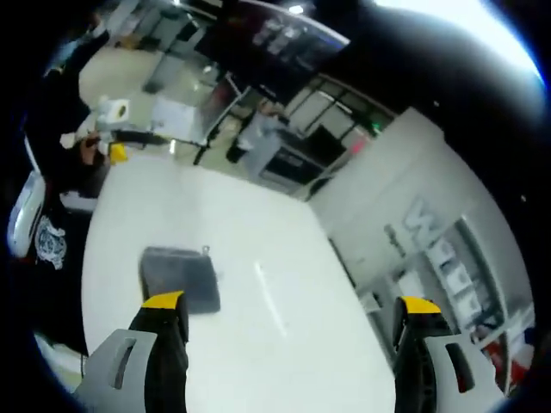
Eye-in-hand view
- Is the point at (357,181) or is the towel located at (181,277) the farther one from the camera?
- The point at (357,181)
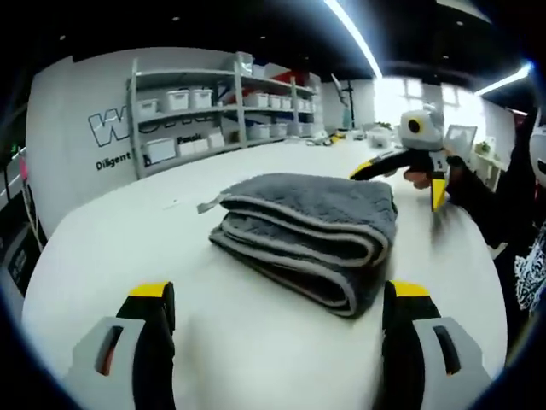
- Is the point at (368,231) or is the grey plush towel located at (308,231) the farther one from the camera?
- The grey plush towel located at (308,231)
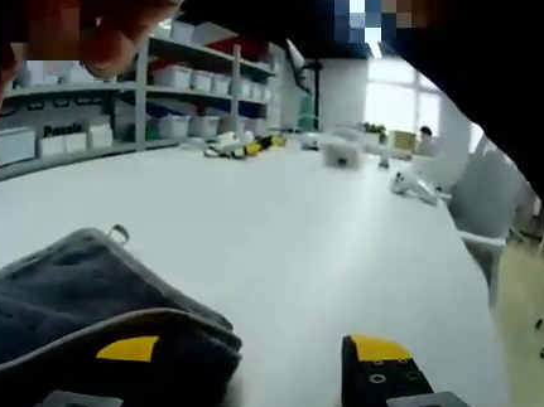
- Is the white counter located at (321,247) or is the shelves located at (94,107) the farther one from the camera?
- The shelves
